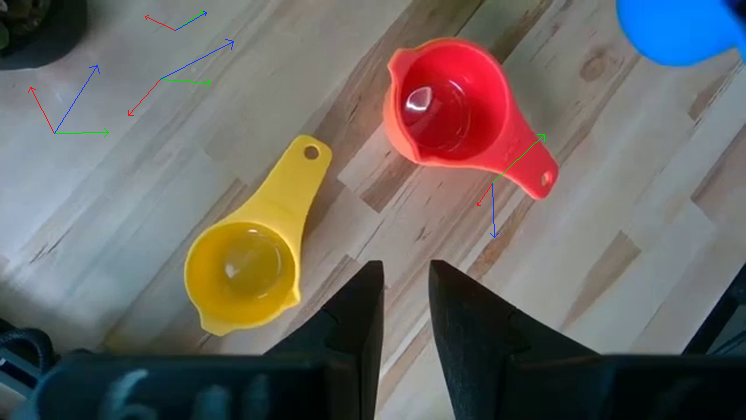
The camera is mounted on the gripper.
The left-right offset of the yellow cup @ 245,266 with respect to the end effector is 10.7 centimetres to the left.
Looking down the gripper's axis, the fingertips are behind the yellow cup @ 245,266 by 15.1 centimetres.
